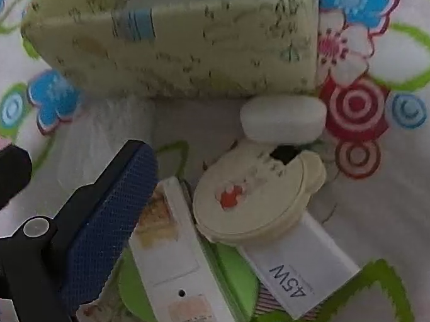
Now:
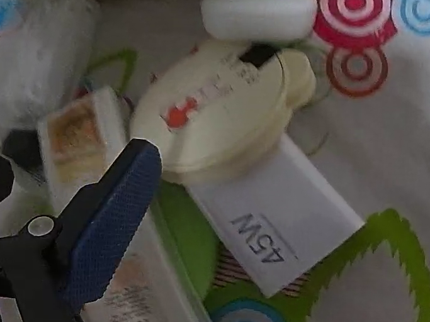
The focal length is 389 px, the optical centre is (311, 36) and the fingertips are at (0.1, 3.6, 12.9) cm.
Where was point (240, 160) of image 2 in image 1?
[275, 230]
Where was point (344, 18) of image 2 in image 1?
[348, 118]
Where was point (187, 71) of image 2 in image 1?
[231, 163]
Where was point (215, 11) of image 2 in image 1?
[251, 121]
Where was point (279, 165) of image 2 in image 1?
[301, 232]
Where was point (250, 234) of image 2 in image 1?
[282, 278]
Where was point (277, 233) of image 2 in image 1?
[300, 277]
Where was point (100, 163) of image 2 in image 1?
[171, 231]
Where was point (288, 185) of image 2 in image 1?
[307, 245]
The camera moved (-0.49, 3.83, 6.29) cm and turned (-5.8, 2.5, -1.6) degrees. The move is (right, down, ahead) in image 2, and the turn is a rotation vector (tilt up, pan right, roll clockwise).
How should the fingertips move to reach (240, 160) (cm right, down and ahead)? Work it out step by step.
In image 1: (275, 230)
Lens distortion: too large to triangulate
Depth by eye ≈ 13.5 cm
Right of the camera ≈ -2.6 cm
Down from the camera ≈ 4.5 cm
Offset = (right, down, depth) − fingertips = (-2.6, 4.5, 13.5) − (0.1, 3.6, 12.9) = (-2.7, 0.9, 0.6) cm
Would closing now pinch that exact spot? maybe
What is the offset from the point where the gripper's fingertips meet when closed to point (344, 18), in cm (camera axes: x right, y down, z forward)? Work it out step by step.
In image 1: (348, 118)
Lens distortion: small
Corrected for the turn = (348, 118) rotated by (5.8, -2.5, 1.6) degrees = (329, 78)
Parallax in y = 78 − 18 = 60 px
Pixels from centre = 78 − 36 = 42 px
Depth = (focal length × move down − pixels from centre × move ahead) / parallax = (389 × 3.83 − 42 × 6.29) / 60 = (1489.87 − 264.18) / 60 = 1225.69 / 60 = 20.4 cm
Right of the camera = (x − centre x) × depth / focal length = (344 − 311) × 20.4 / 389 = 1.7 cm
Down from the camera = (y − centre y) × depth / focal length = (18 − 36) × 20.4 / 389 = -0.9 cm
Offset = (right, down, depth) − fingertips = (1.7, -0.9, 20.4) − (0.1, 3.6, 12.9) = (1.6, -4.5, 7.5) cm
Would closing now pinch that exact spot? no
